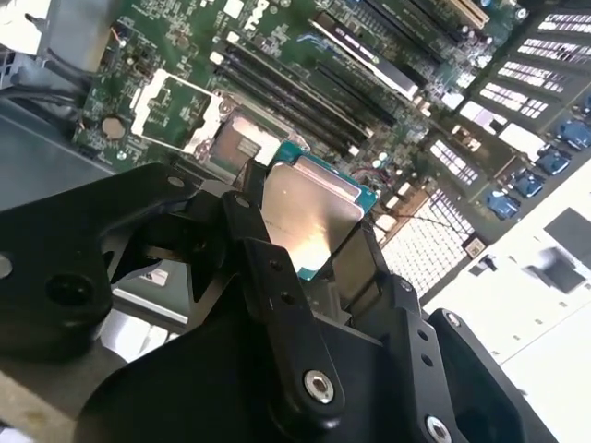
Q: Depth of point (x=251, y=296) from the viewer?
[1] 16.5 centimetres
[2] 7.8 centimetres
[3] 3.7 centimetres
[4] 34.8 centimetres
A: [2] 7.8 centimetres
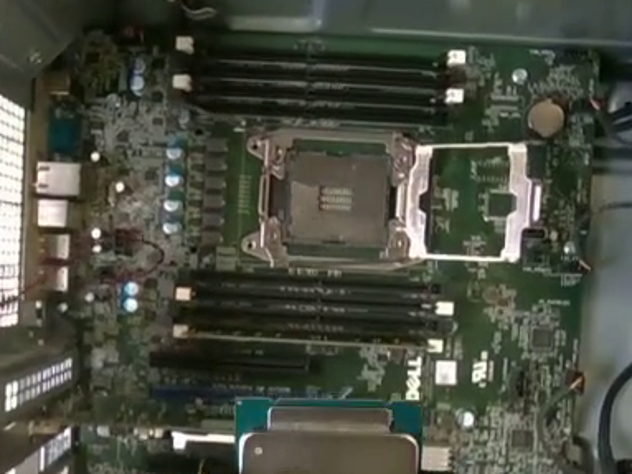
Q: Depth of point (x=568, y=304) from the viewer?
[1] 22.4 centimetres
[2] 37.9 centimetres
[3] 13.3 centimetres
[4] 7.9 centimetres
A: [2] 37.9 centimetres
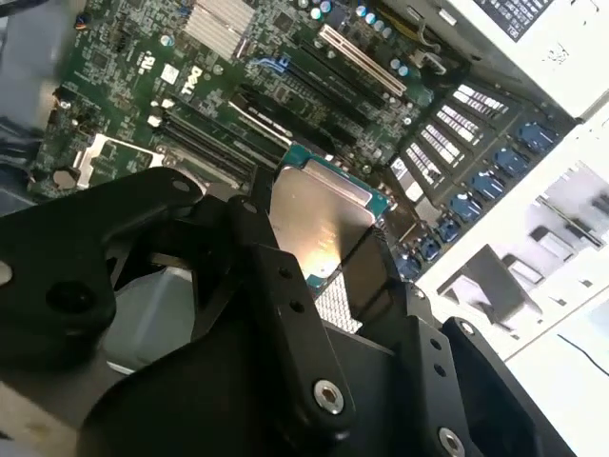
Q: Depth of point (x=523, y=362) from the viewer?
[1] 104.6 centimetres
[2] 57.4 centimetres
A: [2] 57.4 centimetres
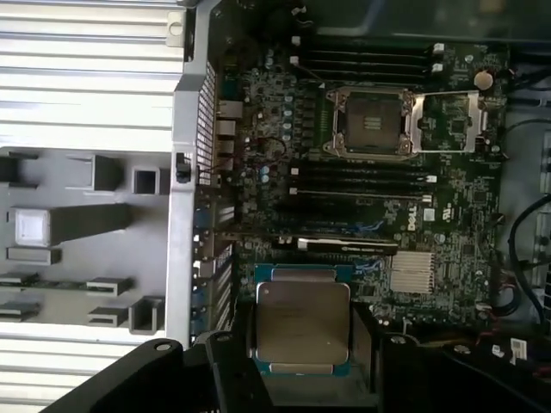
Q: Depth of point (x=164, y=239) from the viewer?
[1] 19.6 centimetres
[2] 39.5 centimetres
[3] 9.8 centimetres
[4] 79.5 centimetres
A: [2] 39.5 centimetres
